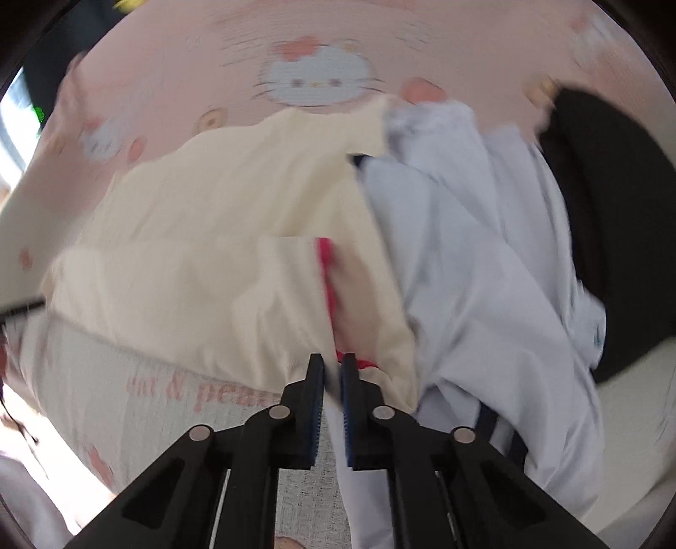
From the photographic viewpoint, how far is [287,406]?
0.262 ft

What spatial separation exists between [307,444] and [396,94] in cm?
43.4

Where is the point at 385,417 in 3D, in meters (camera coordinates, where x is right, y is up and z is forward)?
(0.015, -0.039, 0.072)

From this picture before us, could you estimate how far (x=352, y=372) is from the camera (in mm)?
97

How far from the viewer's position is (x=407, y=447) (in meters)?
0.059

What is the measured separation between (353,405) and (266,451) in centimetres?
3.4

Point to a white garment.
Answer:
(486, 275)

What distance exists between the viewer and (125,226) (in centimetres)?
29.7

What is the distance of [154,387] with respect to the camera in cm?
18.3

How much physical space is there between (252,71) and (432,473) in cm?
50.5

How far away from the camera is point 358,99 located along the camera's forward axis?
1.071 ft

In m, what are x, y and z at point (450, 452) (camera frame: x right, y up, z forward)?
(0.032, -0.046, 0.058)

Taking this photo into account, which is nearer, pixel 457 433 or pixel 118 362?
pixel 457 433

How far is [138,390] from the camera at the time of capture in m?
0.185

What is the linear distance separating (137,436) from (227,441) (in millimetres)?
212

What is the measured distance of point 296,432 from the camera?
0.225ft

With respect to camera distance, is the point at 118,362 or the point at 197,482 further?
the point at 118,362

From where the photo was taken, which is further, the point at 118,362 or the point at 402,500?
the point at 118,362
